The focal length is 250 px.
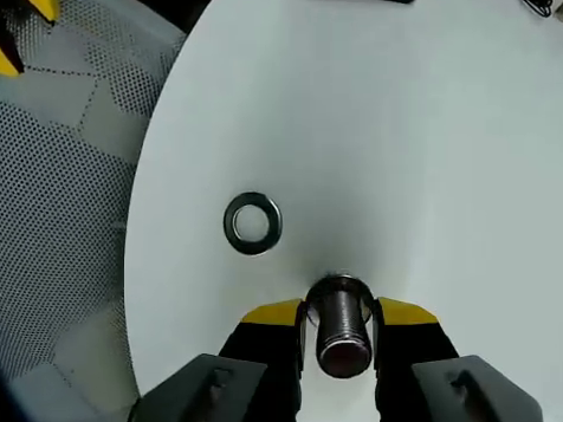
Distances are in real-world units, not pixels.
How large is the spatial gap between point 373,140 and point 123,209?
0.213 metres

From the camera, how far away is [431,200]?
0.126 m

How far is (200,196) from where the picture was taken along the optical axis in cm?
15.4

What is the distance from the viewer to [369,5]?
0.443ft

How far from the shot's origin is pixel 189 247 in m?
0.155

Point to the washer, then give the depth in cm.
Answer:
(252, 224), 14.6 cm

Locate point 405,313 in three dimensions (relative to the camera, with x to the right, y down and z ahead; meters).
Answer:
(0.046, 0.042, 0.083)

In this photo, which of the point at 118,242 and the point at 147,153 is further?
the point at 118,242

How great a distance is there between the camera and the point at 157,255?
6.34 inches

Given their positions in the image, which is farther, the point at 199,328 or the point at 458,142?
the point at 199,328

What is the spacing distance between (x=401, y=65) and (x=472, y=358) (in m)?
0.166

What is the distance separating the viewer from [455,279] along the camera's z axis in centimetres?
12.2

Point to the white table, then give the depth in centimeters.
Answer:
(467, 147), 12.1 centimeters

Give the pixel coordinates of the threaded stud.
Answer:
[340,324]

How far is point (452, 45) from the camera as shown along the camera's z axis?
0.122 meters

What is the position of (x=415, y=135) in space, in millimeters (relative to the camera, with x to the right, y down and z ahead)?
(79, -45, 128)

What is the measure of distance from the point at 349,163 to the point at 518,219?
127 millimetres

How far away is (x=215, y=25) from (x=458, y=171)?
0.705 ft

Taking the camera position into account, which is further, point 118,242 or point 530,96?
point 118,242

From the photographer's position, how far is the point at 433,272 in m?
0.125
